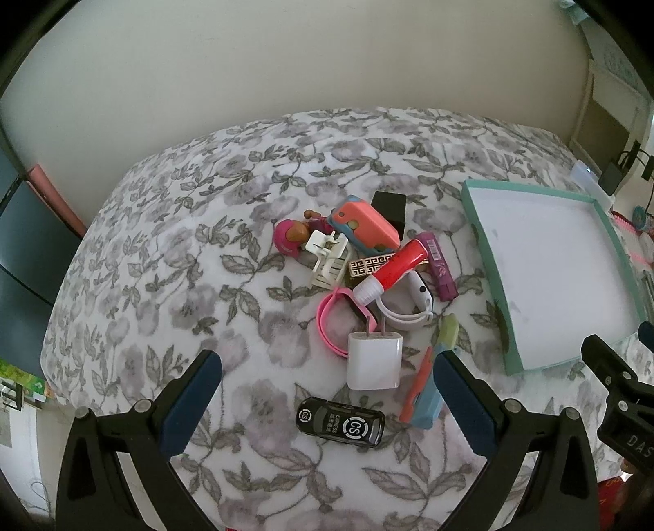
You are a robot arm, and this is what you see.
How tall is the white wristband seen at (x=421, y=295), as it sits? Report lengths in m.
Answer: approx. 0.032 m
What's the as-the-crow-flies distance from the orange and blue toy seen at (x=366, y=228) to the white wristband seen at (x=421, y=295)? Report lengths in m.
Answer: approx. 0.083 m
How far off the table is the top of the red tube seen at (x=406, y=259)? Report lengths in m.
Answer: approx. 0.045 m
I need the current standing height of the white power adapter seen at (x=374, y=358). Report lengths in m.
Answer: approx. 0.041 m
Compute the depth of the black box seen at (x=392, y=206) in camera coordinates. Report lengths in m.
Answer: approx. 0.260 m
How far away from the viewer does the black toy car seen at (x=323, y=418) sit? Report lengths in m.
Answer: approx. 0.175 m
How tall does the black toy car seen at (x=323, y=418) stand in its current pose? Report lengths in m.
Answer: approx. 0.026 m
